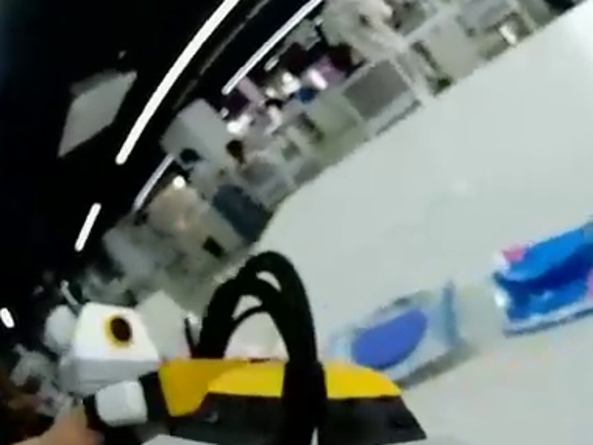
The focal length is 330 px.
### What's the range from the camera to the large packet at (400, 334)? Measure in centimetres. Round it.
~37 cm

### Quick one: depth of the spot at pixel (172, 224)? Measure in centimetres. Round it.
~482 cm

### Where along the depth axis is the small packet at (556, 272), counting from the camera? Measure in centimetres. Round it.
~25 cm

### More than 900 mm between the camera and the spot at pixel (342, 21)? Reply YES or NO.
YES

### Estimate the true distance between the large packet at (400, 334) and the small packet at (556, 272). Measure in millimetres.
~198 mm

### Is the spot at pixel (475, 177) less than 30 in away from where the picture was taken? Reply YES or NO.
YES

